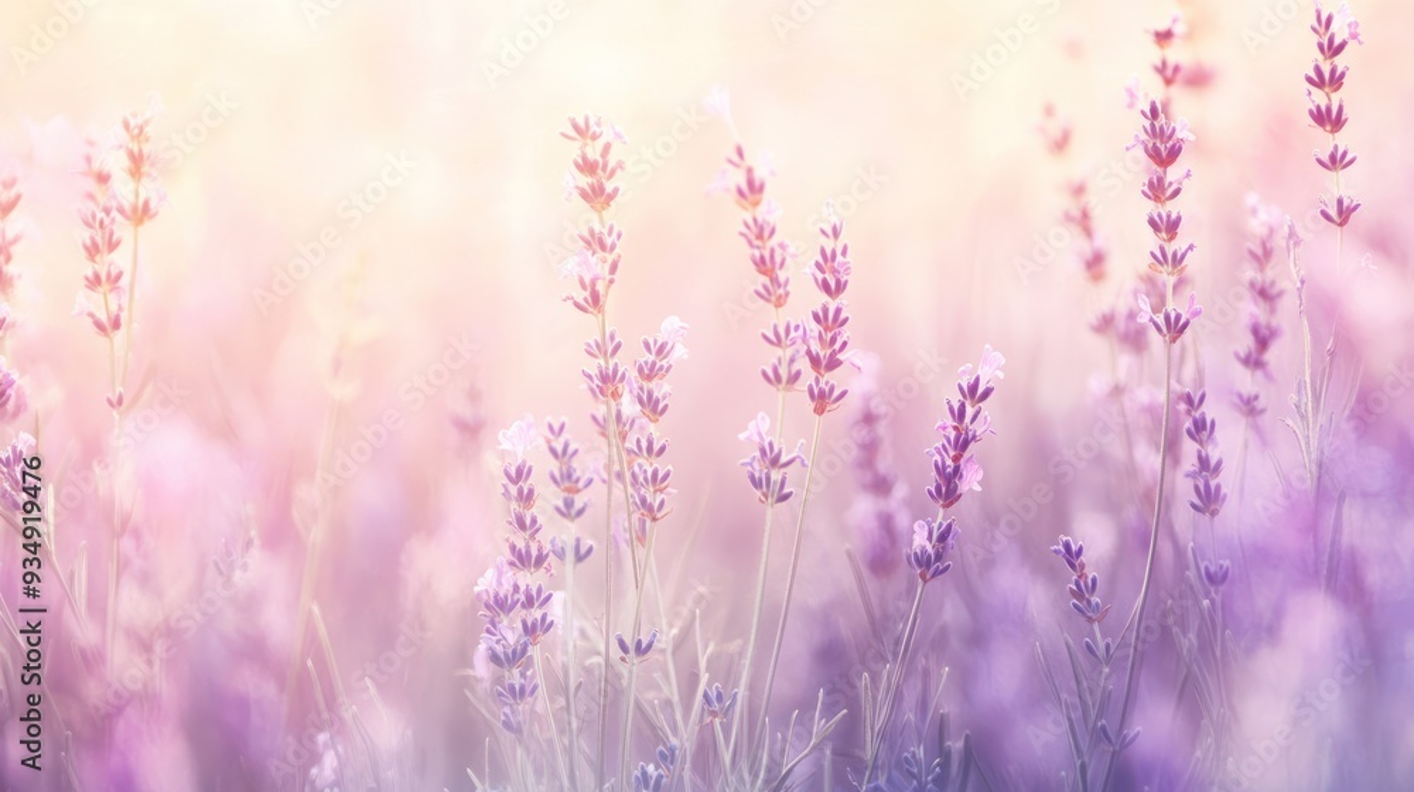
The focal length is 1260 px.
What's the camera's distance to the foreground lavender sprig at (820, 393)? No need to be exact.
Answer:
In camera coordinates, the foreground lavender sprig at (820, 393) has a depth of 19in.
Am I right that the pink lavender blossom at (518, 584) is closer to the camera than pixel (379, 658), or not? Yes or no?
Answer:
Yes
Tell me the distance from the viewpoint to pixel (136, 628). No need to be exact.
Answer:
Pixel (136, 628) sits 22in from the camera.
camera to pixel (235, 666) distance pls
No need to be exact.
Answer:
Pixel (235, 666) has a depth from the camera of 23in.
From where this photo was taken, how far away is pixel (1404, 379)? No need to be exact.
Answer:
From the lens, pixel (1404, 379) is about 26in away.
How distant is the foreground lavender sprig at (820, 393) from the pink lavender blossom at (518, 584)? No need to be exact.
Answer:
Straight-line distance, the pink lavender blossom at (518, 584) to the foreground lavender sprig at (820, 393): 5in.
Report the point-to-point distance between pixel (136, 628) and pixel (1404, 379). No need to be exact.
Answer:
The Euclidean distance from pixel (136, 628) to pixel (1404, 379) measures 25in.
